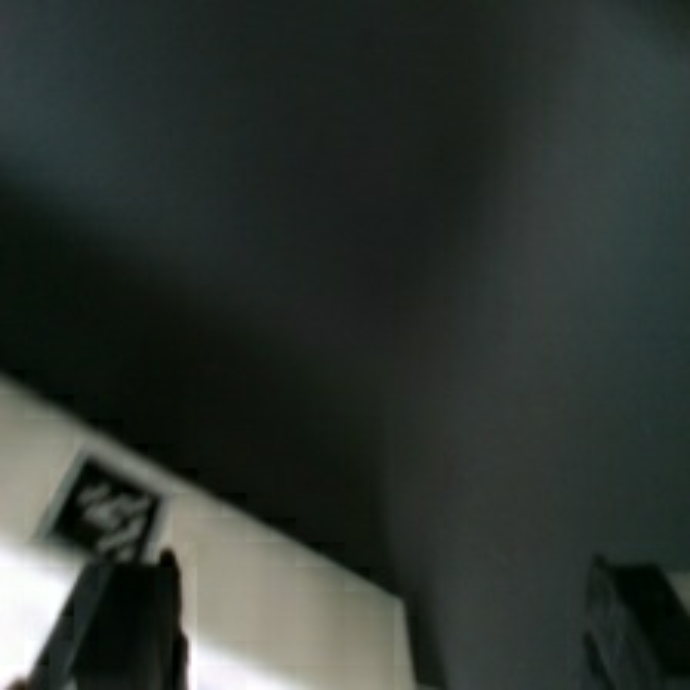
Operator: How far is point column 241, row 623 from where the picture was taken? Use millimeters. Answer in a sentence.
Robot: Point column 241, row 623 lies at roughly 118 mm from the camera.
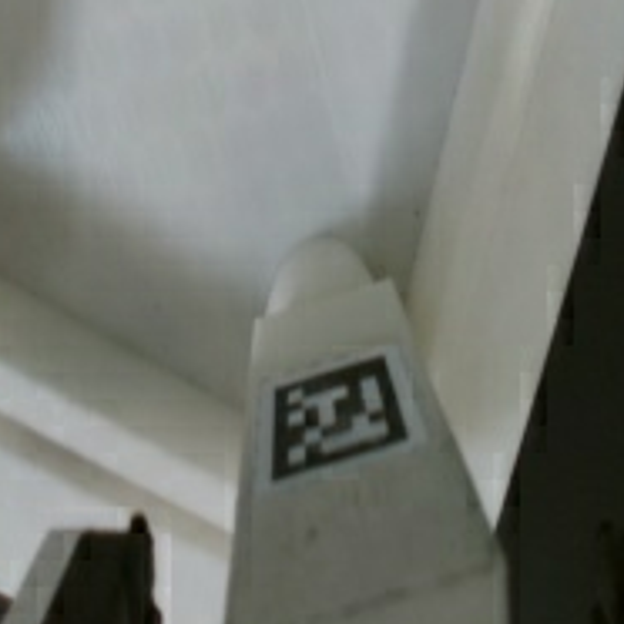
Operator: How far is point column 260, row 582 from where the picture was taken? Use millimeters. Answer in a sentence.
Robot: Point column 260, row 582 lies at roughly 64 mm from the camera.
